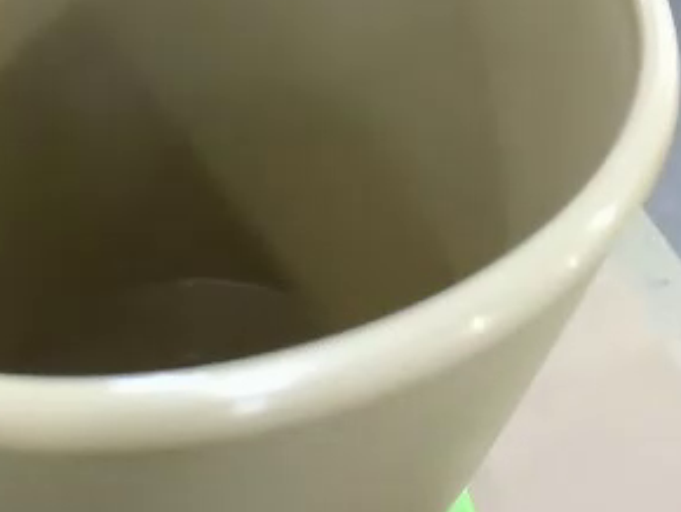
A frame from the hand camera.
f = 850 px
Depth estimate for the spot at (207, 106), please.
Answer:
12.7 centimeters
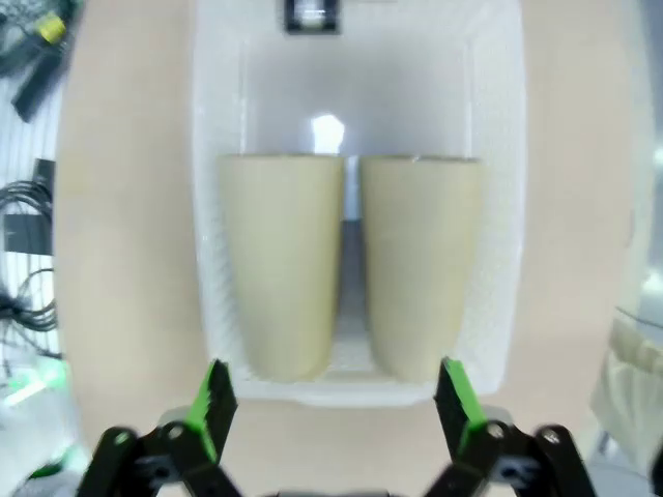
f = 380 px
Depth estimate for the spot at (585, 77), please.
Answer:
28.4 centimeters
